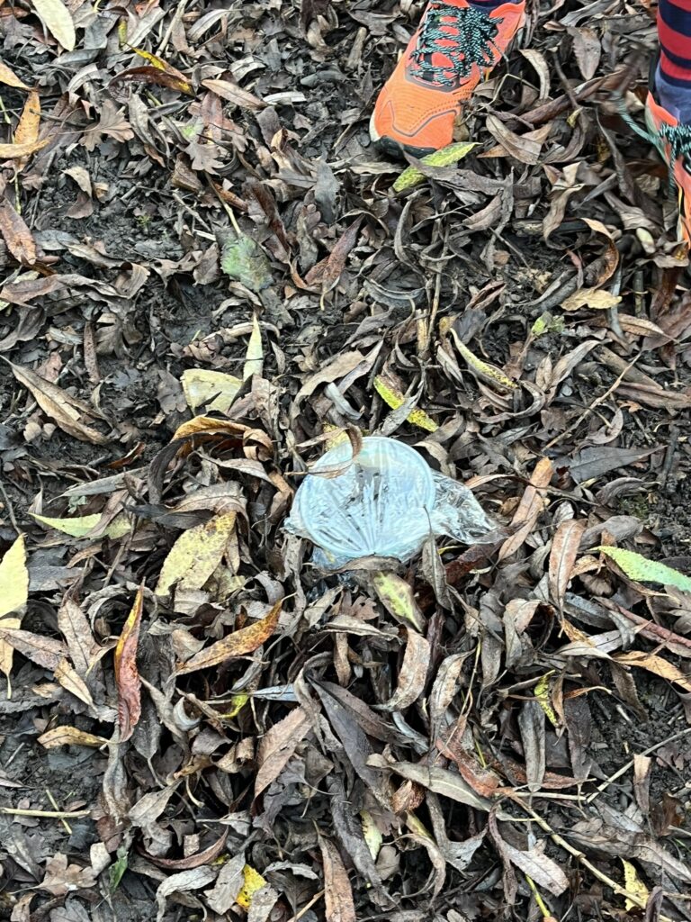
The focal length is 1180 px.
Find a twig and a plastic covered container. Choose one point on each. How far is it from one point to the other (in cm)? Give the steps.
Twig: at (592, 406), depth ≈ 80.7 cm
Plastic covered container: at (380, 504), depth ≈ 77.4 cm
Difference across the image ≈ 16.1 cm
Depth difference = 80.7 - 77.4 = 3.3 cm
Total distance = √(difference across the image² + depth difference²) = √(16.1² + 3.3²) = 16.4 cm
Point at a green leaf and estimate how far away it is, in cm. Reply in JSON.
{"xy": [85, 525], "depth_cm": 76.9}
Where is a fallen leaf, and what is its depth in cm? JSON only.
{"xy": [128, 670], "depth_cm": 71.6}
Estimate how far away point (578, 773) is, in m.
0.72
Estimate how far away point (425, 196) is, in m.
0.86
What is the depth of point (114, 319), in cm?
82.9
